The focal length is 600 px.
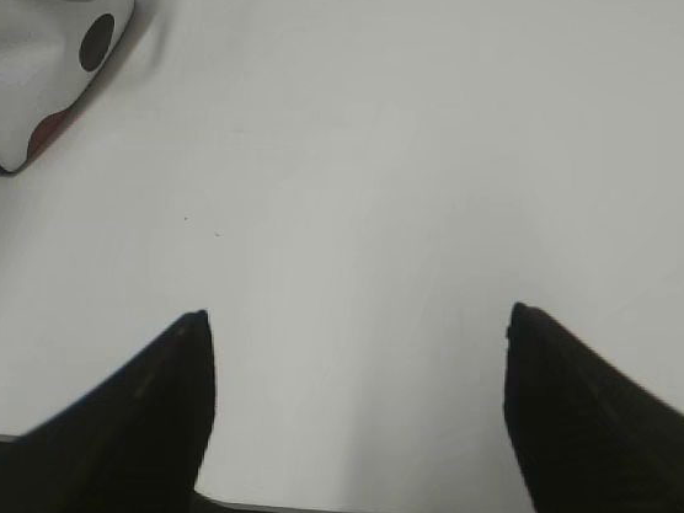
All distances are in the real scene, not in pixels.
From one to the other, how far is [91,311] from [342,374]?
167 millimetres

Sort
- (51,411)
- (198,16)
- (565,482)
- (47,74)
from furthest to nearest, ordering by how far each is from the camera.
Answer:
(198,16) > (47,74) > (51,411) > (565,482)

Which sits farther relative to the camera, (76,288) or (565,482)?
(76,288)

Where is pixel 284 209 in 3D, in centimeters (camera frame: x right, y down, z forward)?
(-4.0, -3.3, 42.5)

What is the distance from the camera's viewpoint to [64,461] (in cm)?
7.3

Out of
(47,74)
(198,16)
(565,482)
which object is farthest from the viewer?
(198,16)

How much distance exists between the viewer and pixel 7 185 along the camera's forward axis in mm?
457

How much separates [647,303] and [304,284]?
0.211 meters

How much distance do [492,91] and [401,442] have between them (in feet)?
0.923

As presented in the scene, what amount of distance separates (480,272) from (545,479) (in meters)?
0.290

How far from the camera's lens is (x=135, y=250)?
1.369ft

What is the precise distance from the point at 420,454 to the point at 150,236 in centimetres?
23.0

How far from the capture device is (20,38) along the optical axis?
1.365 feet

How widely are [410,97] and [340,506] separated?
0.991 ft

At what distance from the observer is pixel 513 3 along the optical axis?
52.5 centimetres

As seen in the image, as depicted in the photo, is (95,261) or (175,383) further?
(95,261)

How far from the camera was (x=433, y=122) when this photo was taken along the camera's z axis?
457 mm

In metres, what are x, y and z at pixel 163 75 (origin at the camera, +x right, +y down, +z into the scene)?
(-0.151, -0.153, 0.510)

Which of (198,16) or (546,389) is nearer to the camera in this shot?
(546,389)

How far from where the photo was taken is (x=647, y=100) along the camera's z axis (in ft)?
1.476

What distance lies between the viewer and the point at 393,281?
15.24 inches

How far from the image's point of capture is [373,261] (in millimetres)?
396

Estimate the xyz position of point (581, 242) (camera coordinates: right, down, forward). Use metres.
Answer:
(0.156, -0.009, 0.389)
